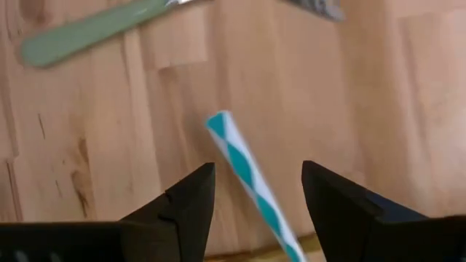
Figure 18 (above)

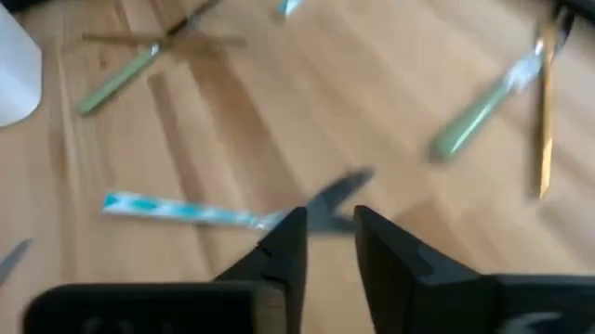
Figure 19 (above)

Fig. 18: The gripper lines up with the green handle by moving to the left.
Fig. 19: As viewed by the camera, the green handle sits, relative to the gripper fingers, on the left.
